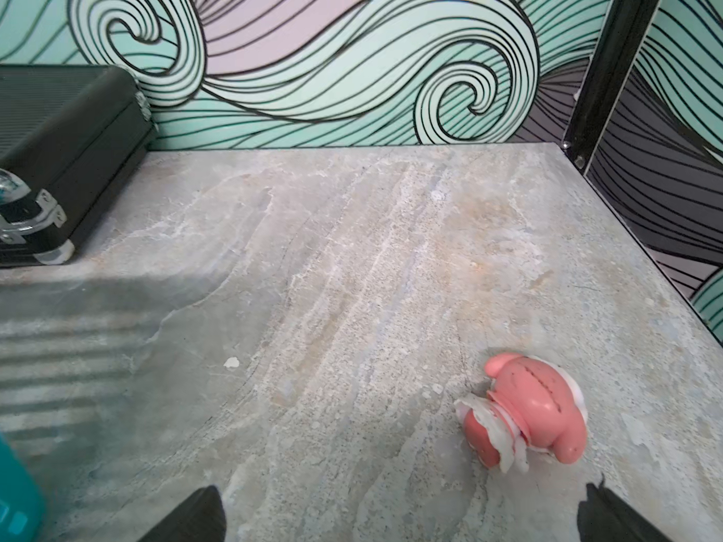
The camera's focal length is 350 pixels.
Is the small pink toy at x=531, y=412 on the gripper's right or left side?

From what I can see, right.

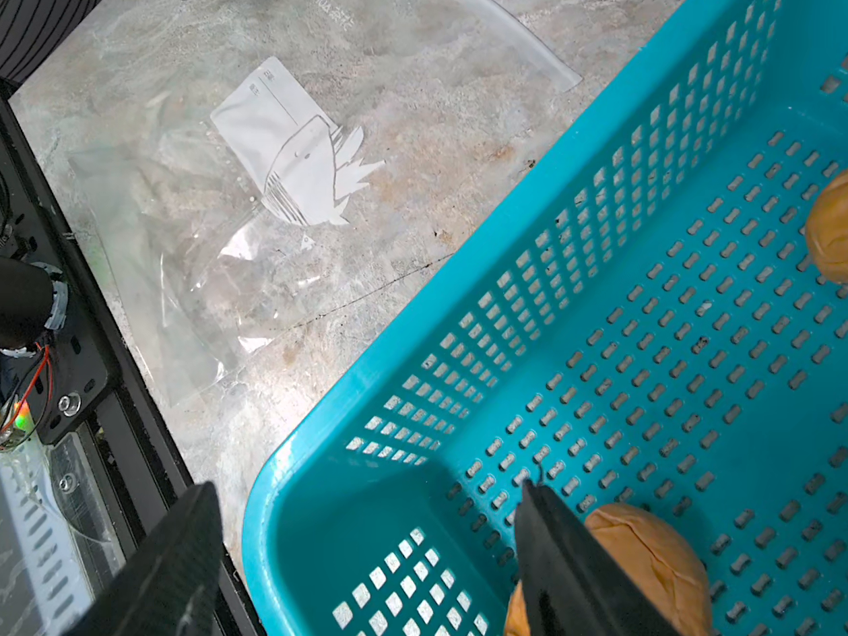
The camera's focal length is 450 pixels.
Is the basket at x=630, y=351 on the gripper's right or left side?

From what I can see, right.

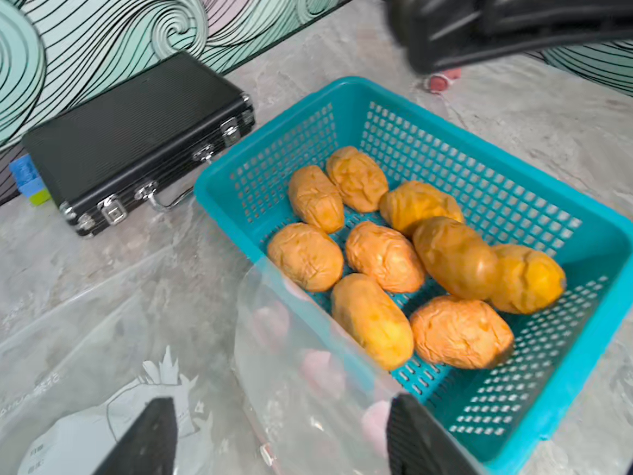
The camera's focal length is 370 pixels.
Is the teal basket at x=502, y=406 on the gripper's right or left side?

From what I can see, right.

